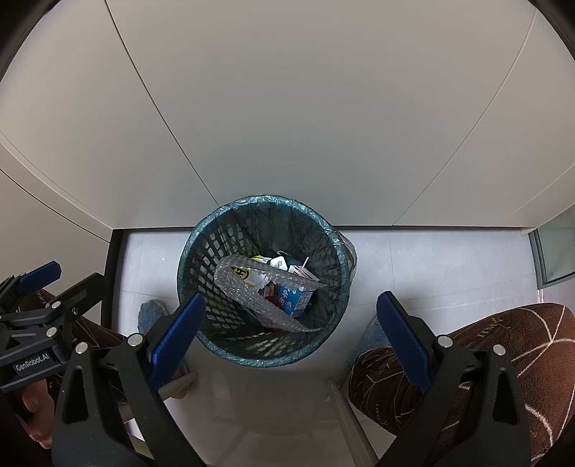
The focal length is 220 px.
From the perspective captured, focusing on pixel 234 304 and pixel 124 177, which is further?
pixel 234 304

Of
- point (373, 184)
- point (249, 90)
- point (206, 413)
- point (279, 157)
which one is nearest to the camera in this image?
point (249, 90)

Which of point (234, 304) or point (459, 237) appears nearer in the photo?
point (234, 304)

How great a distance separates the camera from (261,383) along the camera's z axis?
1.595 feet

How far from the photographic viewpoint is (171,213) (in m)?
0.449

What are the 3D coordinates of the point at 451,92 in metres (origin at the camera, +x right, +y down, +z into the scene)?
(0.169, -0.151, 0.153)

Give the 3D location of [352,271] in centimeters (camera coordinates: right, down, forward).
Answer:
(9.0, 5.8, 32.9)

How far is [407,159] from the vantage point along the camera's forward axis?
275mm

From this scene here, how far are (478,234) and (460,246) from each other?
0.120 m

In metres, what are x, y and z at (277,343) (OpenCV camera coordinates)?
(-0.027, 0.195, 0.360)

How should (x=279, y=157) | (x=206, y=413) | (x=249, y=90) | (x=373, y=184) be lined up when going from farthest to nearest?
1. (x=206, y=413)
2. (x=373, y=184)
3. (x=279, y=157)
4. (x=249, y=90)

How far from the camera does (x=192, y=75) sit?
15.6cm

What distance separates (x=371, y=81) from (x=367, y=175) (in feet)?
0.552

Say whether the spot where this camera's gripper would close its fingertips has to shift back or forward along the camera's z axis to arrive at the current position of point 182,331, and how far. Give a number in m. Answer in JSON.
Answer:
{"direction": "back", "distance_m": 0.050}

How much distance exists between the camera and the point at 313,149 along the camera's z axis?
0.892 feet

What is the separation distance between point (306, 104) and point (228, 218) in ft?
0.818

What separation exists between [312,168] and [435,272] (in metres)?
0.517

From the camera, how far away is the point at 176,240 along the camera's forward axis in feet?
2.042

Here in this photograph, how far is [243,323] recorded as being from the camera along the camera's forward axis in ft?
1.537

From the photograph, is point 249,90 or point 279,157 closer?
point 249,90

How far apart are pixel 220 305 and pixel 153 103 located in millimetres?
384

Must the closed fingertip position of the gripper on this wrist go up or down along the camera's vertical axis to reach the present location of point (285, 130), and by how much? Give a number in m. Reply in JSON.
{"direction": "up", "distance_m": 0.158}

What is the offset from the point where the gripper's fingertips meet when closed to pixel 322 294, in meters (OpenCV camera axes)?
(0.059, 0.086, 0.308)

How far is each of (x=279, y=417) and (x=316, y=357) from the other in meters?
0.214

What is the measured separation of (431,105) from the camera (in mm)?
179

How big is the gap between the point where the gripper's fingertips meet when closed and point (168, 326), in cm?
7.6

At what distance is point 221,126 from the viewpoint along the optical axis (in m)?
0.230
